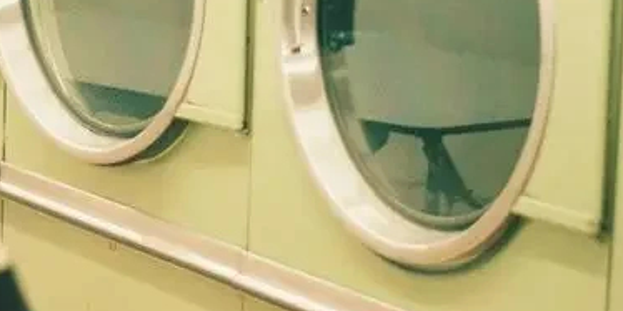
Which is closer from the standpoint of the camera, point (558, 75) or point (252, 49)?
point (558, 75)

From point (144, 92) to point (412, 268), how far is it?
118 cm

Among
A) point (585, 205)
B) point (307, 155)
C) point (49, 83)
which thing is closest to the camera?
point (585, 205)

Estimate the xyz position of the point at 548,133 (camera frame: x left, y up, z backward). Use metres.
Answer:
(-0.34, 0.03, -2.89)

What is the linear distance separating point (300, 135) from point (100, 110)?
3.34 feet

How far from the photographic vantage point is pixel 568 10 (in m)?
2.80

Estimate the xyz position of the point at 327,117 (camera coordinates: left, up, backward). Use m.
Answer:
(-0.03, 0.07, -3.47)

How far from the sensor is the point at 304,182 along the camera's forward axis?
11.3 feet

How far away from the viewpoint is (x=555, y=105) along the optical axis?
2868mm

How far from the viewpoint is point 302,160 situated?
342cm

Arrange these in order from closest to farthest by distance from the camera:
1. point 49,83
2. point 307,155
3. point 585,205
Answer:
1. point 585,205
2. point 307,155
3. point 49,83

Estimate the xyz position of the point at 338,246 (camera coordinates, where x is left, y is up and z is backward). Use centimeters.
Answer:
(-5, -16, -337)

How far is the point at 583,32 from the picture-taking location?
2789mm

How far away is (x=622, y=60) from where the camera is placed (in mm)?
2767

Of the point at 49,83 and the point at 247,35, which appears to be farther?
the point at 49,83

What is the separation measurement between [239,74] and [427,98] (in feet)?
1.12

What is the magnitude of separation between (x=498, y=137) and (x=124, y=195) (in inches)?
36.1

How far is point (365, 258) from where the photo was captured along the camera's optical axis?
10.9 feet

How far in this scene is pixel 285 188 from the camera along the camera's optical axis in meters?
3.49

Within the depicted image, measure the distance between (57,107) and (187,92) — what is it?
2.29 ft

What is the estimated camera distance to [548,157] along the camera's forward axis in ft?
9.48

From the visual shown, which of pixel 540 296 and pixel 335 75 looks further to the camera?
pixel 335 75

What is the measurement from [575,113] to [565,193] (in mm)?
119
